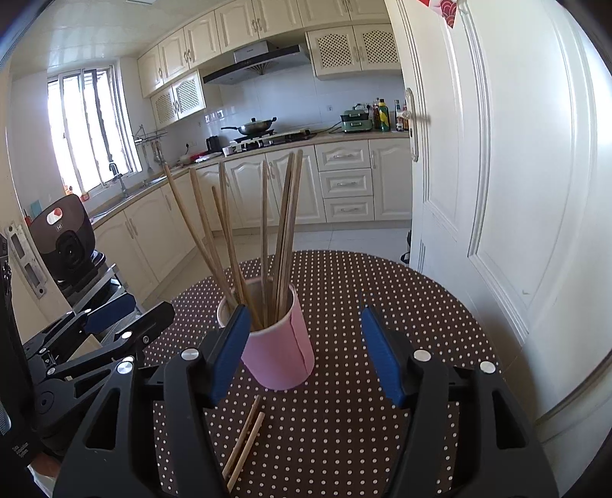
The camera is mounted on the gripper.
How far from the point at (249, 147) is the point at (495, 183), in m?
Approximately 1.884 metres

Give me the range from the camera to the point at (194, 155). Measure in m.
Approximately 2.157 metres

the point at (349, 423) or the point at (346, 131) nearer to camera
The point at (349, 423)

